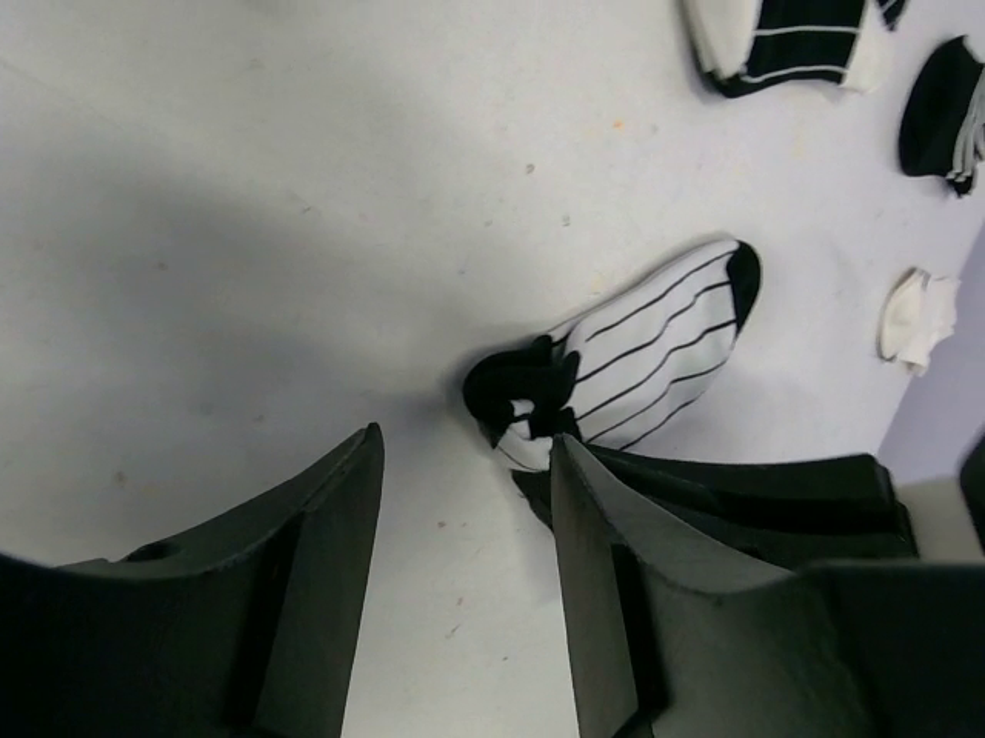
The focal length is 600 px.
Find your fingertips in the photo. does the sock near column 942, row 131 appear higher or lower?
higher
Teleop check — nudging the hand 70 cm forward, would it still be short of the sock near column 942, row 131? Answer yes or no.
no
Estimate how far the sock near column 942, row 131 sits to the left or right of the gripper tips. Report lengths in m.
0.30 m to the right
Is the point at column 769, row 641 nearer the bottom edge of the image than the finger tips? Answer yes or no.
yes
